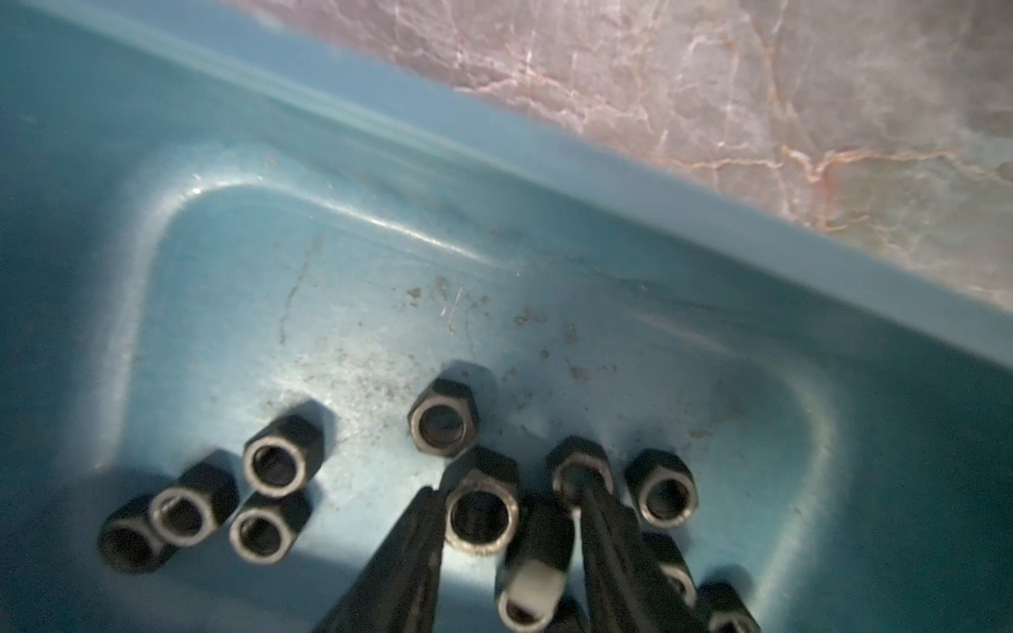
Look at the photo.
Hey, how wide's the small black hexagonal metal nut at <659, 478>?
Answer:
Around 17 mm, I'd say.
